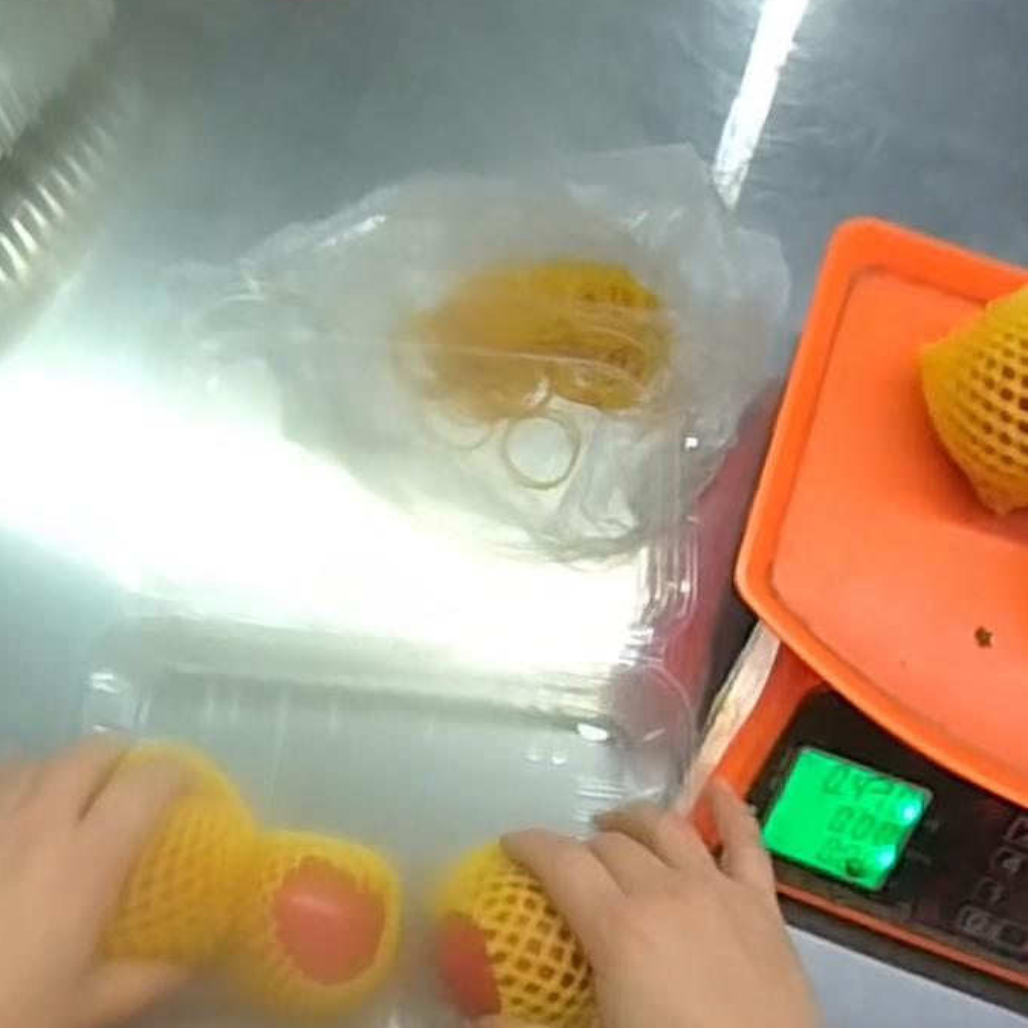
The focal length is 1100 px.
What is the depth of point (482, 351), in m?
0.529
